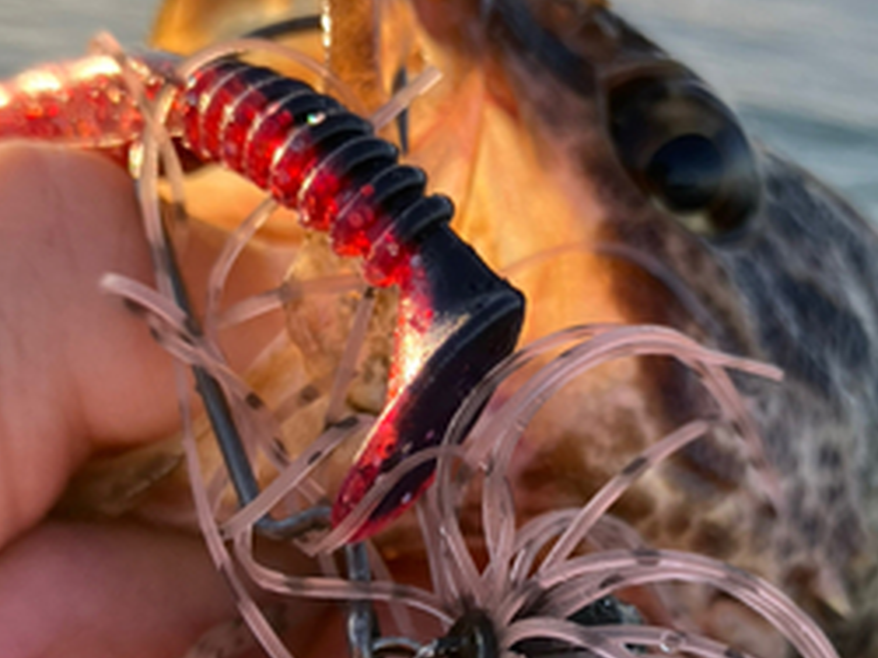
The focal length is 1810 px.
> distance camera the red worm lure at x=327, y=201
~13 cm
